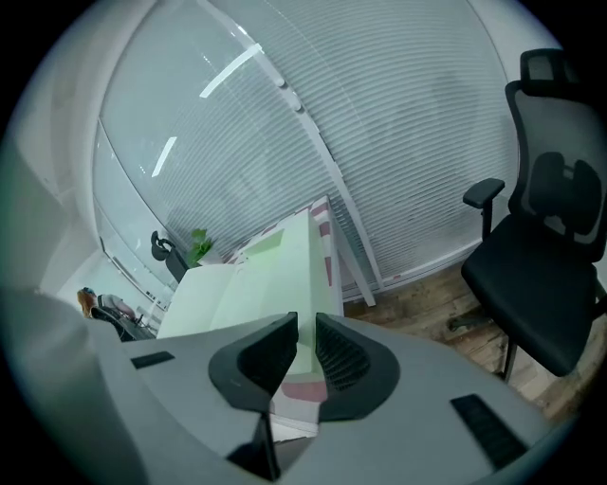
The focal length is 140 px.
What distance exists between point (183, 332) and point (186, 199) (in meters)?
0.702

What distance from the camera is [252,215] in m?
0.665

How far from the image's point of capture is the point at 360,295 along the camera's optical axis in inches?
35.34

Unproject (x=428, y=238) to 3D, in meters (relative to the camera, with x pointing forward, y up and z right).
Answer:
(0.624, 0.019, 0.655)

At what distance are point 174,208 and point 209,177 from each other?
0.372 metres

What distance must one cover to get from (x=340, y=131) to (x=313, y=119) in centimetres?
10.5

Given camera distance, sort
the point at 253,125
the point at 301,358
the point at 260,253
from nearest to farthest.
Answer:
1. the point at 301,358
2. the point at 260,253
3. the point at 253,125

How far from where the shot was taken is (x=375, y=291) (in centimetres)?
86.6

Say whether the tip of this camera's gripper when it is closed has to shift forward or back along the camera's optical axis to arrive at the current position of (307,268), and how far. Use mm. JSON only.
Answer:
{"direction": "forward", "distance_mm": 50}

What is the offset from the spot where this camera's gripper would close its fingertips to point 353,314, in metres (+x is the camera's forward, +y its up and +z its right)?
(0.752, -0.430, 0.326)

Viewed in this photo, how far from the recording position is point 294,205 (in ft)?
2.016

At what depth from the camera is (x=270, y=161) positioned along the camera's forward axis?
519mm

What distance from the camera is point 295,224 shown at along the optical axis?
0.978ft

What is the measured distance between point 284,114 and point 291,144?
0.383ft

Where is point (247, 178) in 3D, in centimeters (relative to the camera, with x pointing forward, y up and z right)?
(56.6, 27.4, -24.9)

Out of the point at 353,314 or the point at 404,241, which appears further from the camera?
the point at 353,314

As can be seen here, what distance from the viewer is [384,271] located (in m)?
0.790

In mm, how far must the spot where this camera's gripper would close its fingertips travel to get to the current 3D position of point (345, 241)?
532

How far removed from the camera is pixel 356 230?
64.7 centimetres

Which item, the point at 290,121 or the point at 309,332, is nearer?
the point at 309,332

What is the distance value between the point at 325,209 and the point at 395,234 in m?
0.442

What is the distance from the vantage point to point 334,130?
42.8cm

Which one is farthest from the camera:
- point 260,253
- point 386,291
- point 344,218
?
point 386,291

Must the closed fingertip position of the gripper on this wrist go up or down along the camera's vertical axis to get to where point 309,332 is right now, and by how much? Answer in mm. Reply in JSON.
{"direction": "down", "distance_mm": 24}

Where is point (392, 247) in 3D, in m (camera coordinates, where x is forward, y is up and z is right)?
(0.686, -0.031, 0.459)

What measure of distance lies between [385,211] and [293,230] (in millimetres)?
503
